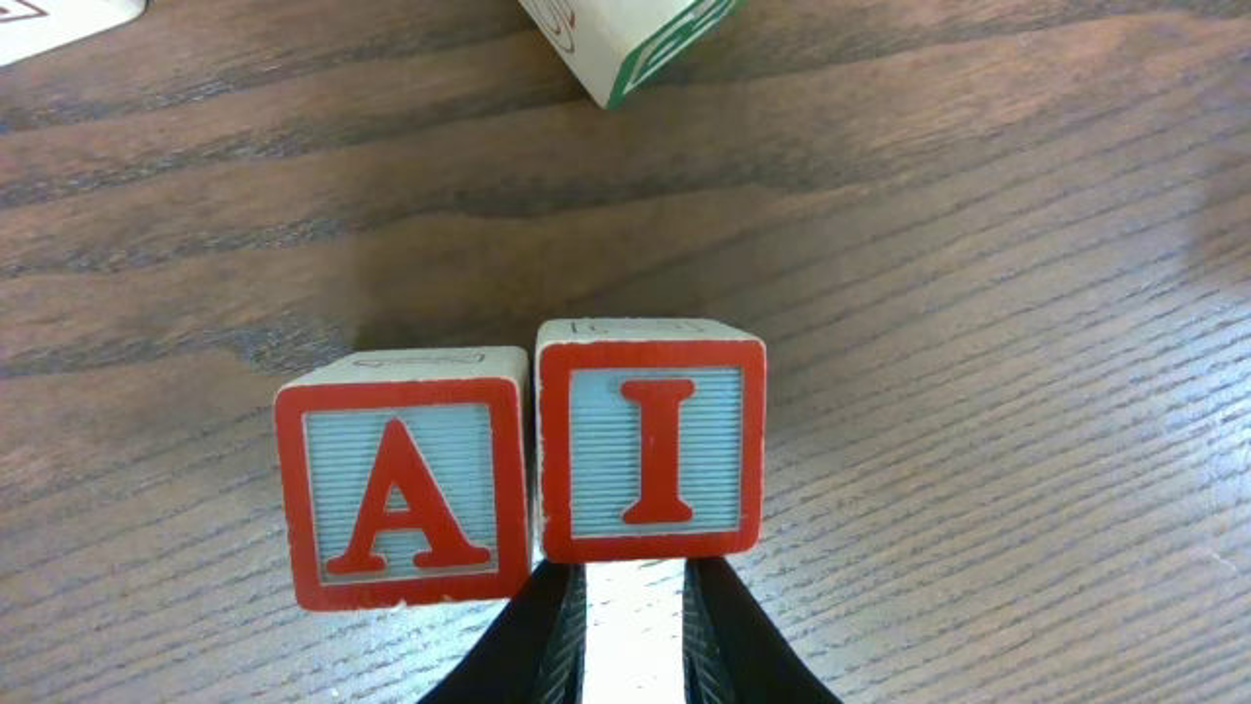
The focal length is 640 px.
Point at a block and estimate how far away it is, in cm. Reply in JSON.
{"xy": [397, 423], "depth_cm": 7.8}
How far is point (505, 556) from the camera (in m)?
0.082
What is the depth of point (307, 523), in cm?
7.8
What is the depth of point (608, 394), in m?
0.079
